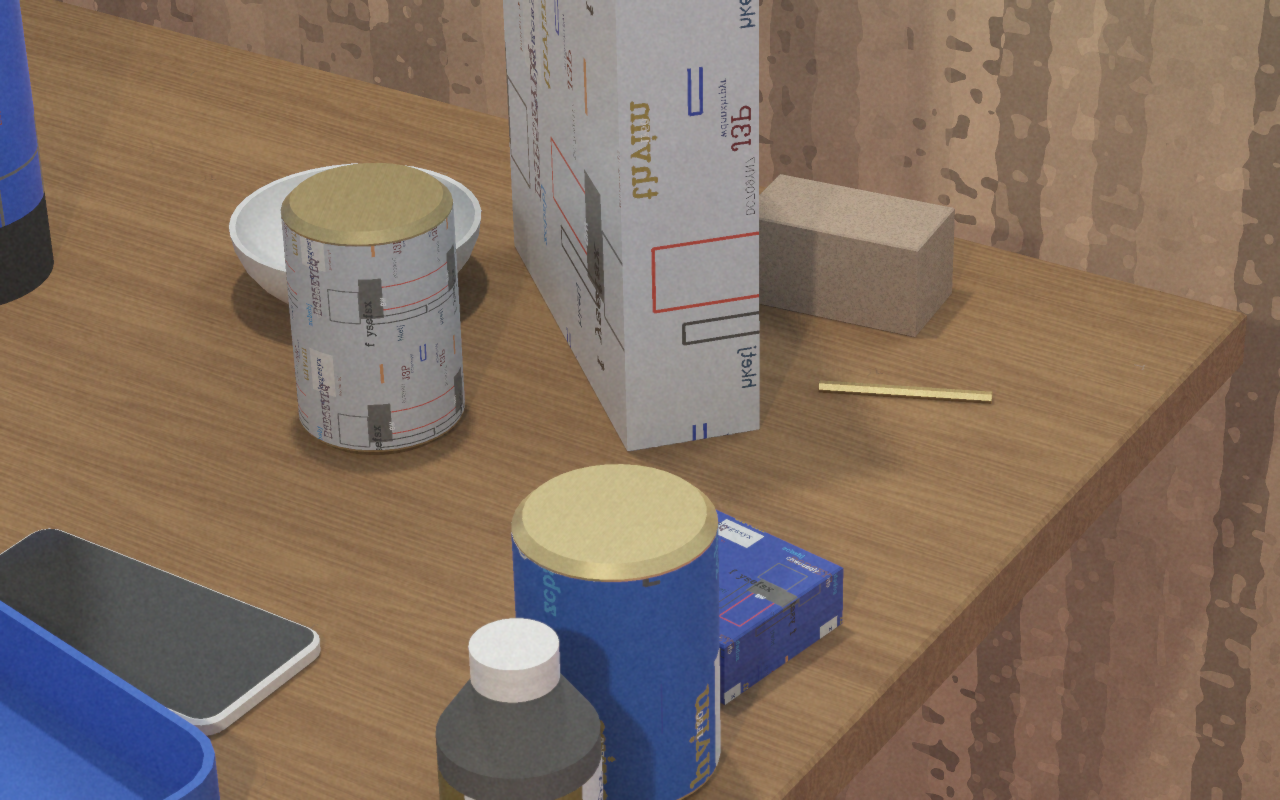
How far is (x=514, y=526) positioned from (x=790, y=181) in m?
0.42

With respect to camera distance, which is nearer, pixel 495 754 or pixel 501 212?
pixel 495 754

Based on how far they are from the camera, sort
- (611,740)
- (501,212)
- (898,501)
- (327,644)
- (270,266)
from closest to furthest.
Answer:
1. (611,740)
2. (327,644)
3. (898,501)
4. (270,266)
5. (501,212)

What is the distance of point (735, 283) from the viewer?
1.31 m

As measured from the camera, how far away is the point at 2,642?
1179mm

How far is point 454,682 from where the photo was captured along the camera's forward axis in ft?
3.90

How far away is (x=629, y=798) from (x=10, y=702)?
25.2 centimetres

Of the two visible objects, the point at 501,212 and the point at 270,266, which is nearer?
the point at 270,266

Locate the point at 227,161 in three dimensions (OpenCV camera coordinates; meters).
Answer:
(-0.216, -0.125, 1.595)

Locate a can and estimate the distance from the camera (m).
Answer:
(374, 307), 1.296 m

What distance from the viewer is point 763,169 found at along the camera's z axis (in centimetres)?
175.4

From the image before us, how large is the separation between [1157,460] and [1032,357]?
31.5 cm

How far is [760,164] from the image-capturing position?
1.75 m

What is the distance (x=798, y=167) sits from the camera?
1739 mm

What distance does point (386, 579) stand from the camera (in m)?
1.25

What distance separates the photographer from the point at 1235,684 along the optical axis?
5.677ft

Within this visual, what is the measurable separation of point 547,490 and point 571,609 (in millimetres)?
54

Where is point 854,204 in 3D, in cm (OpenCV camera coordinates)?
(10.1, -9.2, 143.5)

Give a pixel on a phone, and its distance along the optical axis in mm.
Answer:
[155,627], 1212 mm
